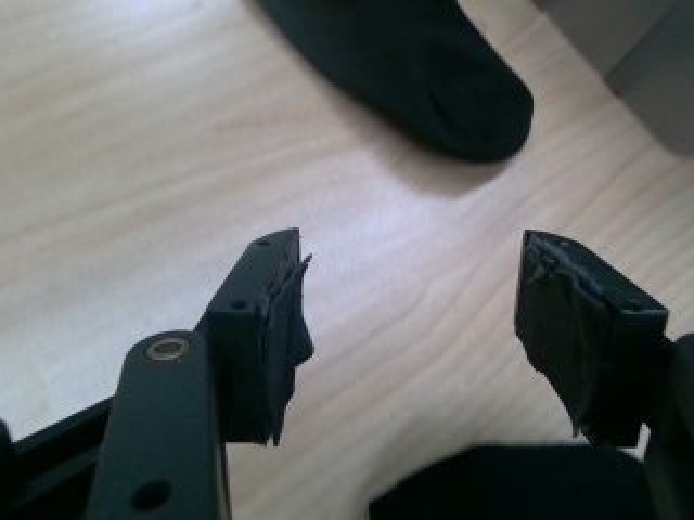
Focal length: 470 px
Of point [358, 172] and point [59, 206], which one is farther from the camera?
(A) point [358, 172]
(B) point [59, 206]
(A)
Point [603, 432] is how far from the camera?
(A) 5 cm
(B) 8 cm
(B)
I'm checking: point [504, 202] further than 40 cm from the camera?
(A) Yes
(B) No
(B)
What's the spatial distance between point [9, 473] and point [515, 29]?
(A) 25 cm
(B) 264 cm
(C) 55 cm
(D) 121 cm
(A)
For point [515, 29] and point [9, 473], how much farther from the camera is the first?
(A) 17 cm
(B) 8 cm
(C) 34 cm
(A)
